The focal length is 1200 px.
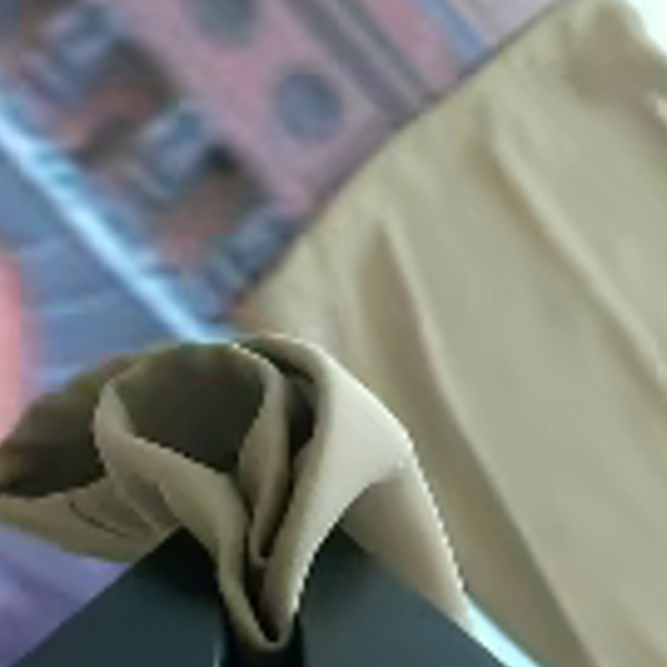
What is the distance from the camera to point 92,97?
397 millimetres

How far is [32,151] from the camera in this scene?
38.0cm

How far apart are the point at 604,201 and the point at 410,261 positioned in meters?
0.11

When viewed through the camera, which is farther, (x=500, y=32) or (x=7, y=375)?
(x=500, y=32)

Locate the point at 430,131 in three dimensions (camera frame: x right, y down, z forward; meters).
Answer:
(0.037, -0.078, 0.470)

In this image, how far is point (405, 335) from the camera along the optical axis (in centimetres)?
43.6

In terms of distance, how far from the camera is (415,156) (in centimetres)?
46.2

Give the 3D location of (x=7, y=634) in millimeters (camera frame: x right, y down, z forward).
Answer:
(-93, 86, 334)

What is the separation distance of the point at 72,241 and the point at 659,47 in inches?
12.21

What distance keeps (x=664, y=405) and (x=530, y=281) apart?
0.257 ft

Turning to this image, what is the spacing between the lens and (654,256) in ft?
1.70

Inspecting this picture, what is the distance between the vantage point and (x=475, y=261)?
1.520 ft

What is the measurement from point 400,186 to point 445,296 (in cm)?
4.5

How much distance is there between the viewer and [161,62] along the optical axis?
1.364ft

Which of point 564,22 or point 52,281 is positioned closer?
point 52,281

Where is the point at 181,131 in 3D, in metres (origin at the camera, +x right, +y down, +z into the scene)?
(-0.053, -0.070, 0.412)

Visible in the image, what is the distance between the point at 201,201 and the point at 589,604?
205mm

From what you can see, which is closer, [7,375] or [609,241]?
[7,375]

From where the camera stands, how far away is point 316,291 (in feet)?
1.38

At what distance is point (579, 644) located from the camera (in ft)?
1.45

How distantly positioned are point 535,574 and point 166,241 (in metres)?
0.18
